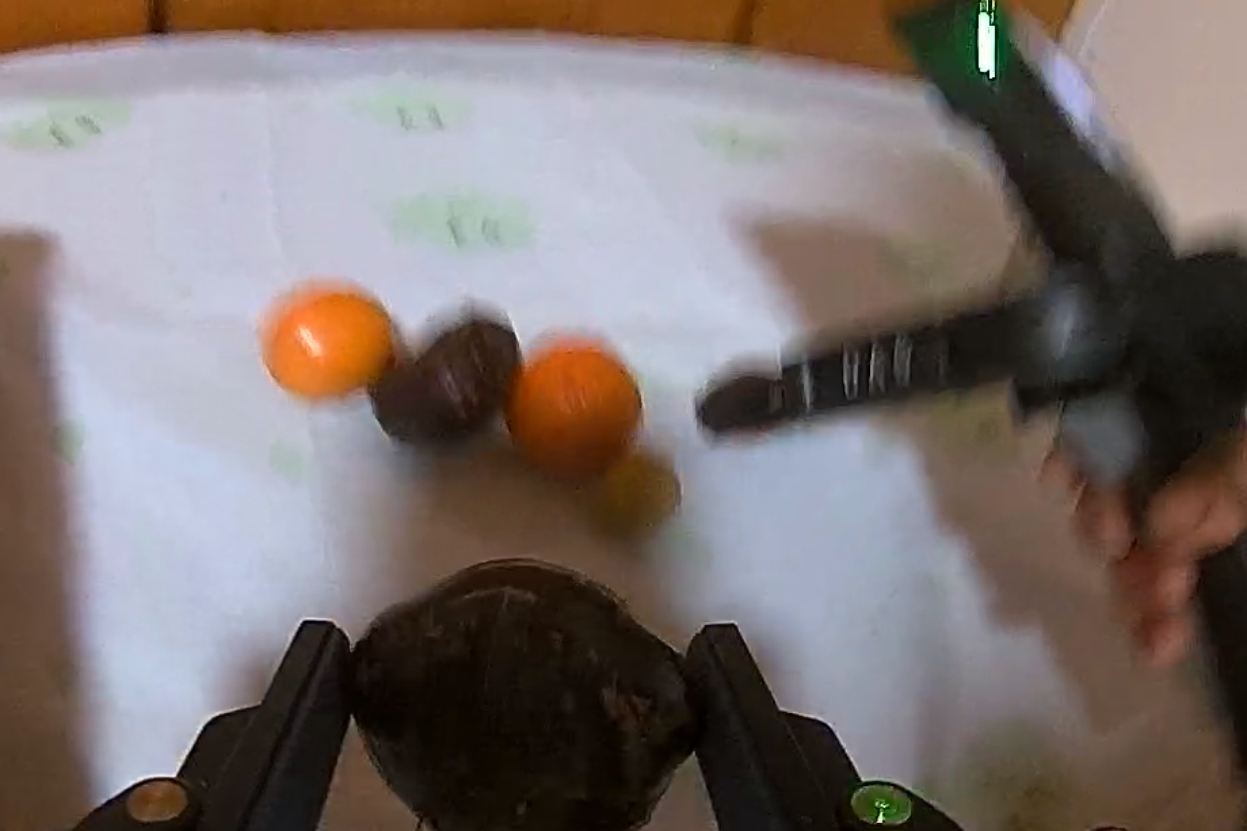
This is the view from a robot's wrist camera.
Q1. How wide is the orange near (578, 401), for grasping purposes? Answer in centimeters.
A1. About 3.6 centimeters

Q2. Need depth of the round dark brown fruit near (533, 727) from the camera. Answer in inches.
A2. About 3.8 inches

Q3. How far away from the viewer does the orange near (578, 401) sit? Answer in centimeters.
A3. About 22.9 centimeters

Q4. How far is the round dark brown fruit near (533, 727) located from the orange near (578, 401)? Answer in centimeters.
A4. About 13.9 centimeters

